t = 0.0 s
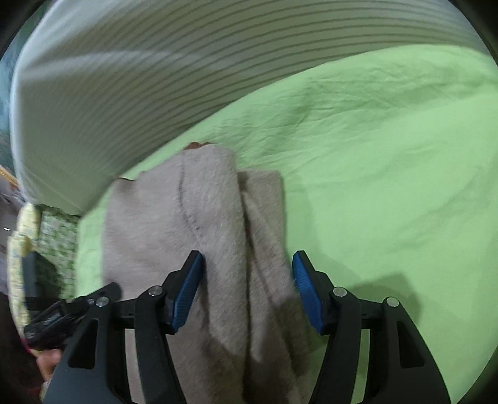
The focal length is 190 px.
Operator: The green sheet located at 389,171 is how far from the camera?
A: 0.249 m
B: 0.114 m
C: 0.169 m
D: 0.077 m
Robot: B
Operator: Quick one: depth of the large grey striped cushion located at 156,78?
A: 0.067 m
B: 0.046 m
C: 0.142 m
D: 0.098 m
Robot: C
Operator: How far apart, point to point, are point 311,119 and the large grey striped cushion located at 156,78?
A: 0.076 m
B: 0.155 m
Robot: B
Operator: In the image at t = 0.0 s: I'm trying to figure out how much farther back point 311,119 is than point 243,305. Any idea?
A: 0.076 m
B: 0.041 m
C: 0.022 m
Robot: B
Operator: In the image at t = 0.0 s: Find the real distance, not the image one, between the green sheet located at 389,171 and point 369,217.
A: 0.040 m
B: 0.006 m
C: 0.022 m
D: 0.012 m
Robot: A
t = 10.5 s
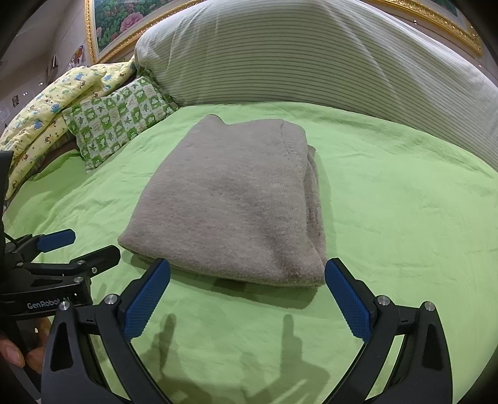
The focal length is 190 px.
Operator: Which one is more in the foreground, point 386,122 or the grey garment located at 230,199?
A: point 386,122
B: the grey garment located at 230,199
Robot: B
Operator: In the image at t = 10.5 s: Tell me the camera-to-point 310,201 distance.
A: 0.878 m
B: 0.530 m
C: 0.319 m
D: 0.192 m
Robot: D
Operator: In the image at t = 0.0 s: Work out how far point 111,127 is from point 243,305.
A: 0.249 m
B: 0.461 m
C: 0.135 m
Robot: A
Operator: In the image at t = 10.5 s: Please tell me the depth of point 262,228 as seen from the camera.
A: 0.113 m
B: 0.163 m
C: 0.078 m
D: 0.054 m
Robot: B
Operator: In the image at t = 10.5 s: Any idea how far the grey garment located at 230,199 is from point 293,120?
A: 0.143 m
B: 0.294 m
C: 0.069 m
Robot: B
